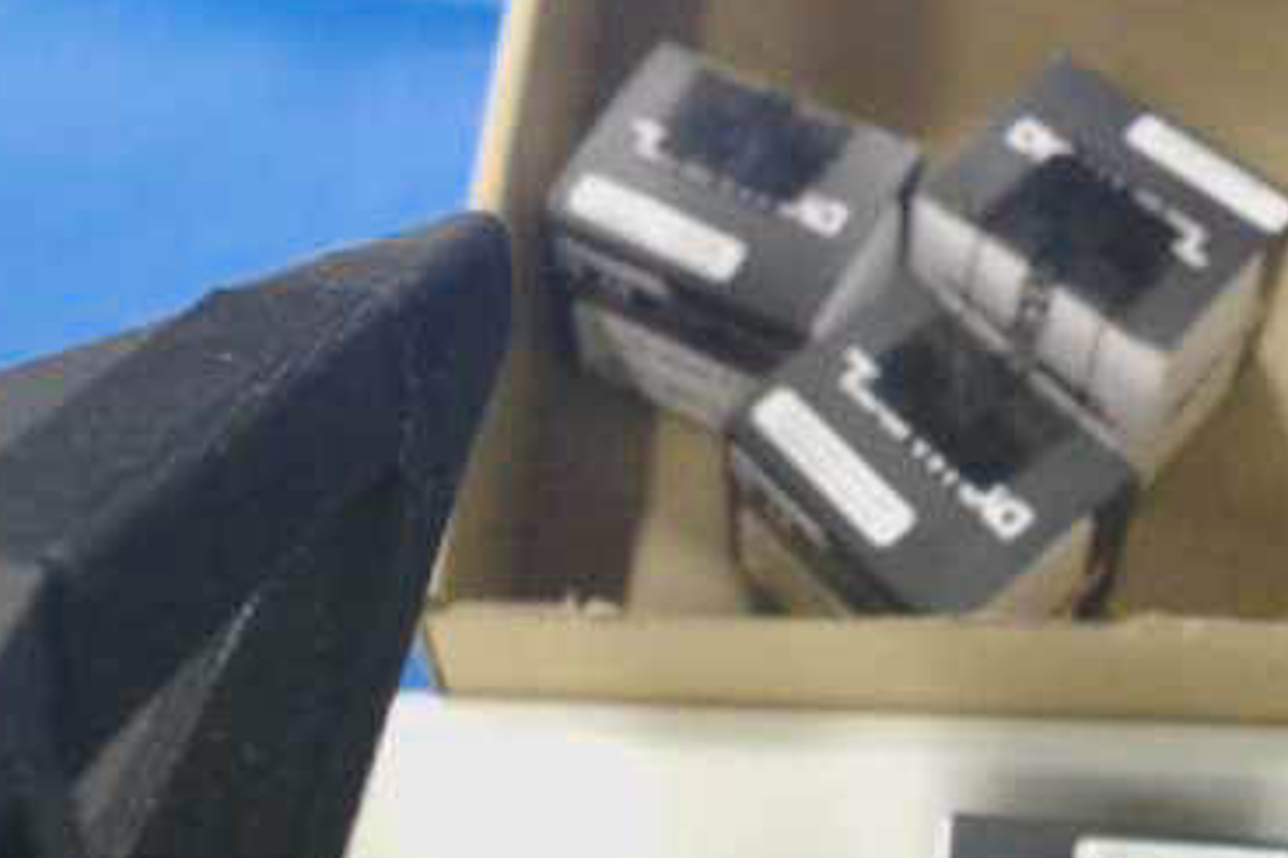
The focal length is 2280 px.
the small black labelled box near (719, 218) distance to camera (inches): 16.6
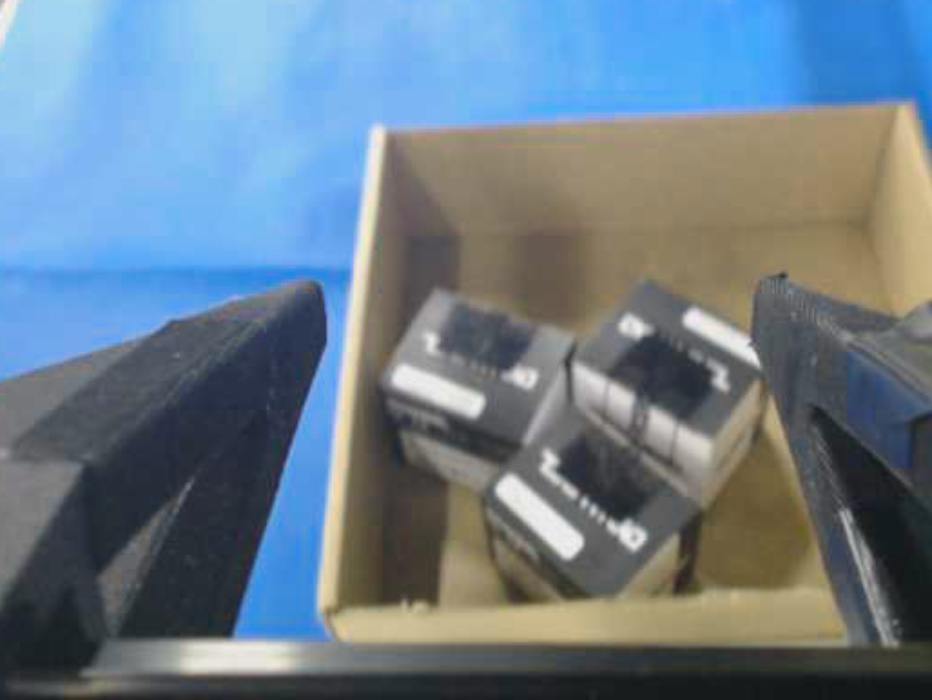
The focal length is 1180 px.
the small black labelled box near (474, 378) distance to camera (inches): 16.5
